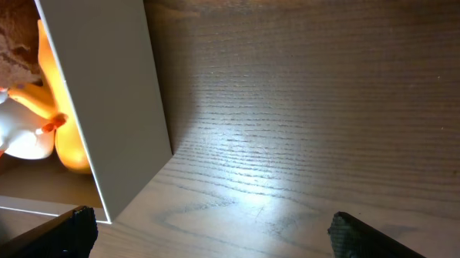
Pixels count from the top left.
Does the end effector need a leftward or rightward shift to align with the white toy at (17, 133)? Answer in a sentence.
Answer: Relative to the end effector, the white toy at (17, 133) falls on the left.
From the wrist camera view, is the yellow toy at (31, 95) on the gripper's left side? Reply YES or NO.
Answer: YES
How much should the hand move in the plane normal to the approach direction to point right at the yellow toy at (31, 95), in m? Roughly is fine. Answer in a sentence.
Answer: The in-plane displacement from the gripper axis to the yellow toy at (31, 95) amounts to 0.14 m left and 0.02 m up.
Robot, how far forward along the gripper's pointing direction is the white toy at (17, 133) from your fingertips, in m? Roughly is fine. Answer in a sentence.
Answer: Projected onto the approach axis, the distance from the fingertips to the white toy at (17, 133) comes to 0.11 m.
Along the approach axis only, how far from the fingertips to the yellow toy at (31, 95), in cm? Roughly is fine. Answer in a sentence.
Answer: Counting only the direction the gripper points, the yellow toy at (31, 95) is ahead of the jaw tips by 12 cm.
